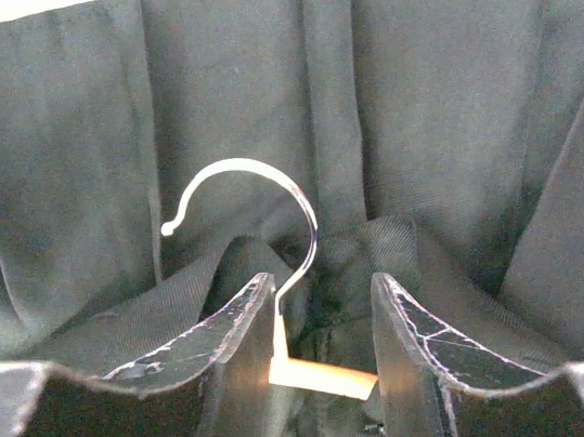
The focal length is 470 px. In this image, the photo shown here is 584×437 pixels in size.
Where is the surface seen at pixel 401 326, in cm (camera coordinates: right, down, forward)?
(2.3, 2.2, 9.5)

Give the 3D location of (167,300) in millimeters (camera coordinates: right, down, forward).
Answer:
(-44, 29, 168)

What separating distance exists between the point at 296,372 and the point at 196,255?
0.261 feet

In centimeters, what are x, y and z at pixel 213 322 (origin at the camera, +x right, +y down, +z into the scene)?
(-1.7, 2.2, 10.2)

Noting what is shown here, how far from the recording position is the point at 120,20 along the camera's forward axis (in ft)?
0.733

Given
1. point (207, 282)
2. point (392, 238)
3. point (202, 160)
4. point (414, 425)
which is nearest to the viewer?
point (414, 425)

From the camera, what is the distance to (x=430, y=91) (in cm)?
19.4

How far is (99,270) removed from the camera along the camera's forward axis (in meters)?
0.238

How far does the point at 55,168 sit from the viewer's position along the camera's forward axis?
24.0 centimetres

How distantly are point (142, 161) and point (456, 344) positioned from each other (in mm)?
183

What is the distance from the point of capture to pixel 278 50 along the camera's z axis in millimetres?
207

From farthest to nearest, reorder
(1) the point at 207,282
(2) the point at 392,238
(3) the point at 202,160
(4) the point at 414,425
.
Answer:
(3) the point at 202,160
(2) the point at 392,238
(1) the point at 207,282
(4) the point at 414,425

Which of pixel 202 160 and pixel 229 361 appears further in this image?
pixel 202 160

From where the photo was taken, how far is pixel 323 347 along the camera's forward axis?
203 mm

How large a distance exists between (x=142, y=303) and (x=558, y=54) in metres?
0.187

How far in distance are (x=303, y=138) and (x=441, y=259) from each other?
3.16 inches

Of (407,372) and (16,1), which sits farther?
(16,1)

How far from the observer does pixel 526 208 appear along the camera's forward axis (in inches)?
7.48

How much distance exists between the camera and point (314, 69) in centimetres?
20.4

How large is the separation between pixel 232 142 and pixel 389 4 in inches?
3.54

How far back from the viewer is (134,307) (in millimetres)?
173

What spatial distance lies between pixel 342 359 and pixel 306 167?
87mm

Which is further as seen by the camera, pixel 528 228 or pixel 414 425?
pixel 528 228
